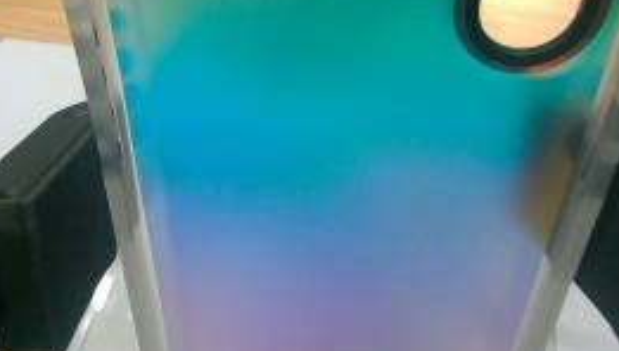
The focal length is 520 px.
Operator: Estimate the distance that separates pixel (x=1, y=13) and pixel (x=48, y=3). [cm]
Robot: 3.2 cm
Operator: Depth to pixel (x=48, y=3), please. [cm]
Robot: 31.6 cm
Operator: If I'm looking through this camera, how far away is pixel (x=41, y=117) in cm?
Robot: 24.1 cm
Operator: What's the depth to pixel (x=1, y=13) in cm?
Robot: 31.7 cm
